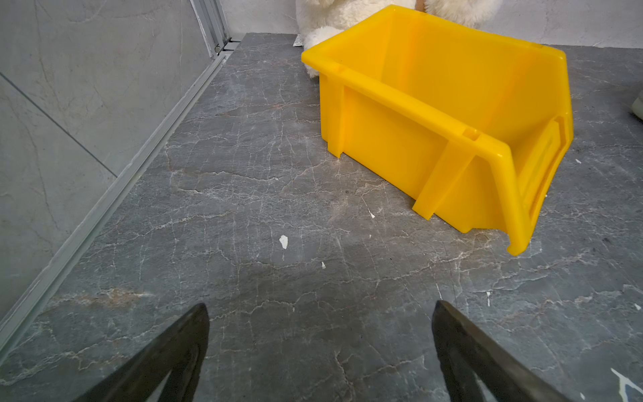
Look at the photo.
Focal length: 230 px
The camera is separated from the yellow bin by 21.3 cm.
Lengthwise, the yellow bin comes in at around 19.4 cm.
